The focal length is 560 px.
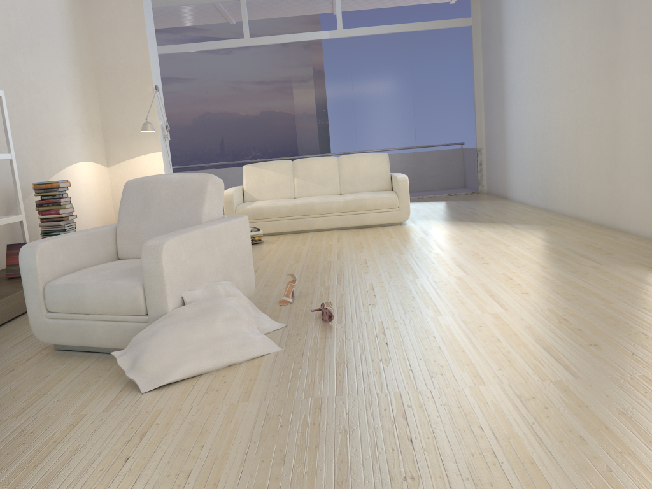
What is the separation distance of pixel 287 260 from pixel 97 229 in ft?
6.50

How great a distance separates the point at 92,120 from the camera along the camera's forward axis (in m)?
6.77

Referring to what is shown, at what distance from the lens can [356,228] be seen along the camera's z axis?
21.6 ft

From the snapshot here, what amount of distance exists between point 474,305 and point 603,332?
2.36ft

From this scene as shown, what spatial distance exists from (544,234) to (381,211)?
194cm

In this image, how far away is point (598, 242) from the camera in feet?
15.1

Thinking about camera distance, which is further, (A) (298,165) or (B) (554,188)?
(A) (298,165)

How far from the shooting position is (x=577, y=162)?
19.1 ft

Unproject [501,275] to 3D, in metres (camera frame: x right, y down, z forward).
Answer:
(1.17, 0.21, 3.78)

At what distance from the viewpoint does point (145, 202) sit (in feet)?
10.9

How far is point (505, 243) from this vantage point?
193 inches

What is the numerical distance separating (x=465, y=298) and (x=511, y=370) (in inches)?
42.6

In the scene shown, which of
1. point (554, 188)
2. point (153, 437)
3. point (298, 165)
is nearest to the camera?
point (153, 437)

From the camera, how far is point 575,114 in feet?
19.0

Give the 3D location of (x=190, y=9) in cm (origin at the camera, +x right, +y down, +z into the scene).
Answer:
(-230, -401, 962)

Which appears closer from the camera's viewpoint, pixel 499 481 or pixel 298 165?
pixel 499 481

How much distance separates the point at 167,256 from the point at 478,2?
27.0 ft

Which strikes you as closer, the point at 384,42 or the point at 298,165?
the point at 298,165

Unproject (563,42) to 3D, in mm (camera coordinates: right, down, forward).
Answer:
(2504, -2134, 5961)

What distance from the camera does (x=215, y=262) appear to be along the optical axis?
2989 mm

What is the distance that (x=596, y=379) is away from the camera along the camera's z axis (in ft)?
6.83

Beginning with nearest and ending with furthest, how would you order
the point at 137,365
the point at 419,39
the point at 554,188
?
the point at 137,365 < the point at 554,188 < the point at 419,39

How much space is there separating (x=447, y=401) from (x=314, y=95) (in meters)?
8.05
